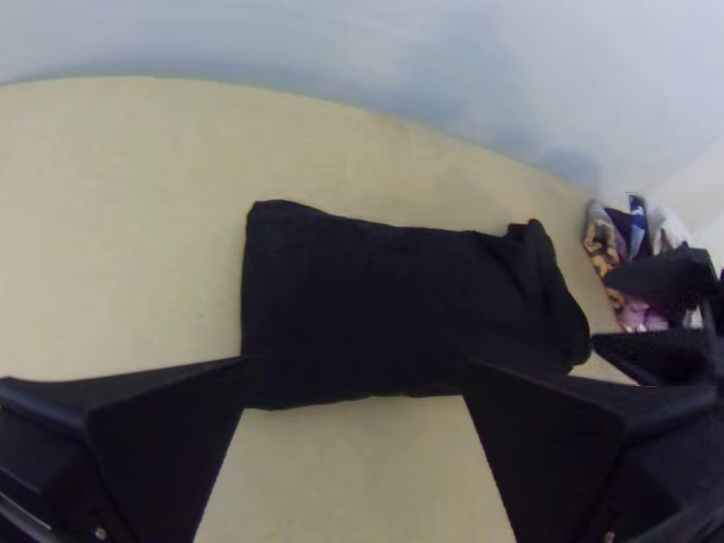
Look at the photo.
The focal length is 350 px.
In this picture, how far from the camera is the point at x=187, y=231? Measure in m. 0.244 m.
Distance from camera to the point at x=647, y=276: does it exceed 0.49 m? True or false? False.
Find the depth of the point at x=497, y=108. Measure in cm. 44.6 cm.
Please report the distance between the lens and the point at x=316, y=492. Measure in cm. 21.1 cm.
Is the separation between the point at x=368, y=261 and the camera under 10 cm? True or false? False.
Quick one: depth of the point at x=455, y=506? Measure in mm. 246 mm.
